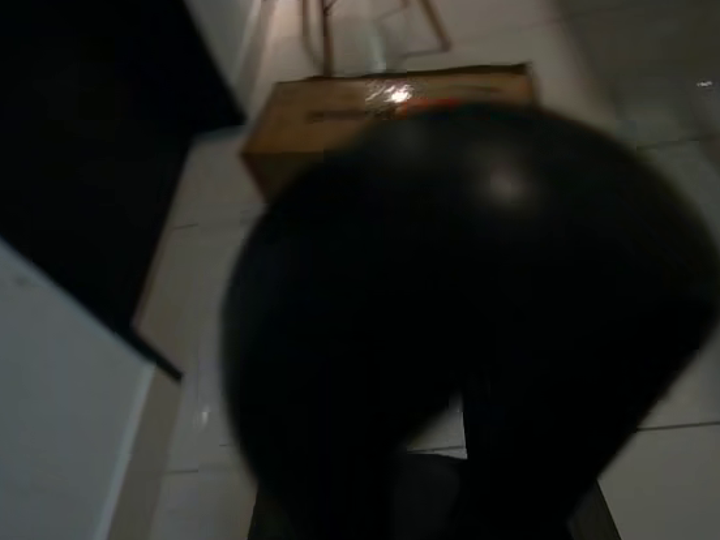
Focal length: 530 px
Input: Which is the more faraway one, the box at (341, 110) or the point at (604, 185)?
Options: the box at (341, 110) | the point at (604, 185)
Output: the box at (341, 110)
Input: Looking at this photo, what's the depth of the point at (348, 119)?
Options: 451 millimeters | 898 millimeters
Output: 898 millimeters
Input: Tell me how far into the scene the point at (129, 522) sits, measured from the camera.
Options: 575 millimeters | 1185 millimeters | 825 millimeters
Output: 825 millimeters
